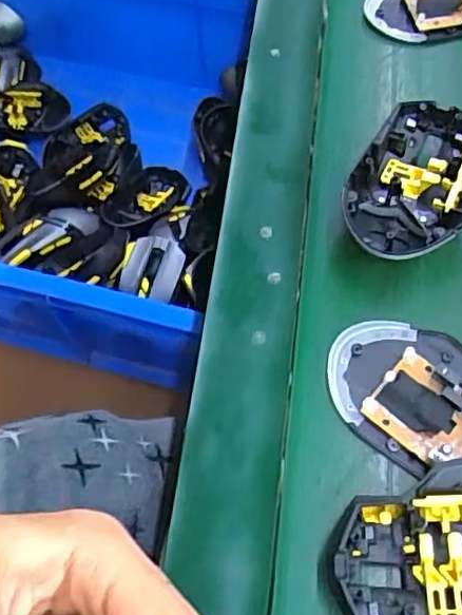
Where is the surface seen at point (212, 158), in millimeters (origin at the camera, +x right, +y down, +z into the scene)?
(-21, -180, 764)

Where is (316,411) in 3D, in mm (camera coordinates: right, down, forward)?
(45, 54, 328)

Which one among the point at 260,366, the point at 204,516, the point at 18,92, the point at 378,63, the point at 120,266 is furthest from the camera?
the point at 18,92

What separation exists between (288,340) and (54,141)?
0.566 metres

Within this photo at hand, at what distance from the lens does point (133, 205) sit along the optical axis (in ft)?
2.441

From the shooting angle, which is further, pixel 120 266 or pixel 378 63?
pixel 120 266

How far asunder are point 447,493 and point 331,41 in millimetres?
327

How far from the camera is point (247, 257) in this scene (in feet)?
1.217

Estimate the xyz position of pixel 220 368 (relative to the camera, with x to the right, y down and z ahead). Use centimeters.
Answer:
(-0.5, 3.3, 34.7)

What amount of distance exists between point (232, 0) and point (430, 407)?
59.5cm

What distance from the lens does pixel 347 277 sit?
364mm

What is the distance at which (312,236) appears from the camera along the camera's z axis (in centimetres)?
38.3

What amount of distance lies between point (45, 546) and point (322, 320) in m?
0.202

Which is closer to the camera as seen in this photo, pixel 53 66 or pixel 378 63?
pixel 378 63

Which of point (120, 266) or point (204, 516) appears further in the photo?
point (120, 266)

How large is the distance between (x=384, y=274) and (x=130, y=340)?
0.336 m

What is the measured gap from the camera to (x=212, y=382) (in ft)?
1.128

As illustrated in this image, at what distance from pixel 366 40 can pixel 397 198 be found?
5.99 inches

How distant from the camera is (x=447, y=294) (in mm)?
349

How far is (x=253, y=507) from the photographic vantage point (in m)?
0.311

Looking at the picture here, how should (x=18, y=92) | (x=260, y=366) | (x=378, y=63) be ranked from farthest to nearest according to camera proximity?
(x=18, y=92), (x=378, y=63), (x=260, y=366)

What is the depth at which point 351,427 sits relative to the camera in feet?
1.057

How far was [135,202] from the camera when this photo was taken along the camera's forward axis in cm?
74.4
